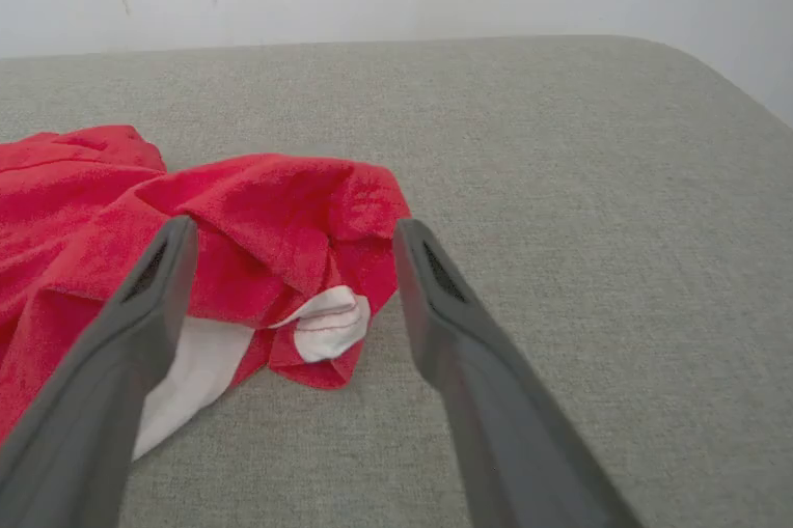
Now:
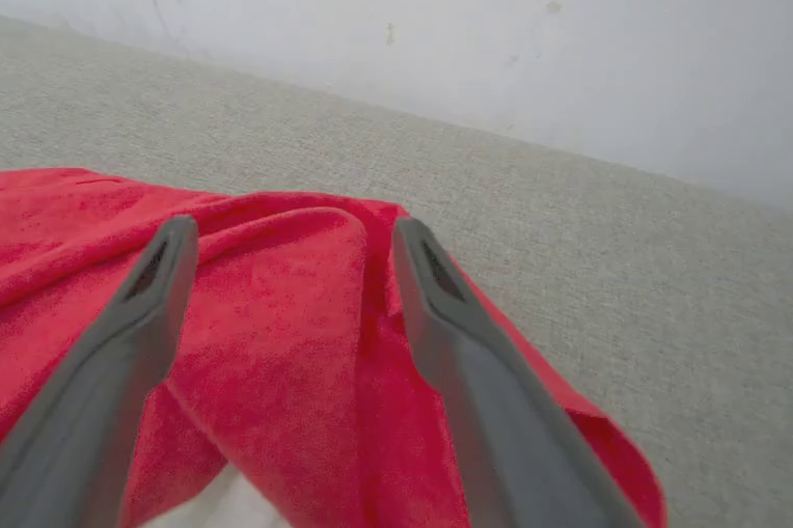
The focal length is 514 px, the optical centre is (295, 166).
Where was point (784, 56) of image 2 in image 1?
out of view
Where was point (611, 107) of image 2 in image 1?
[288, 15]
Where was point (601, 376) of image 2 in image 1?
[235, 120]
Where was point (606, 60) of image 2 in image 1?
out of view
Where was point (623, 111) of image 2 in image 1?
[296, 15]
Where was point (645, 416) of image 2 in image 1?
[255, 128]
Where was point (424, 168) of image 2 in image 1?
[144, 67]
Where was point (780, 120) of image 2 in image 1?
out of view
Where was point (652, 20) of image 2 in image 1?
out of view
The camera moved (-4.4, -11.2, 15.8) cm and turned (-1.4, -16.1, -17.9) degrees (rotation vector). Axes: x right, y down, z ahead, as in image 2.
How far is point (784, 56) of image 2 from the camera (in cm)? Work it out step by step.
In image 1: out of view, so can't triangulate
Estimated depth: about 34.1 cm
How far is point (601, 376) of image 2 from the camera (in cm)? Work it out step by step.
In image 1: (235, 120)
Lens distortion: small
Corrected for the turn = (235, 120) rotated by (1.4, 16.1, 17.9) degrees = (398, 113)
Shift in y = 113 - 376 = -263 px
Pixels from centre = 113 - 166 = -53 px
Depth = (focal length * move down - pixels from centre * move ahead) / shift = (514 * (-11.2) - (-53) * 15.8) / (-263) = (-5756.8 - (-837.4)) / (-263) = -4919.4 / (-263) = 18.7 cm
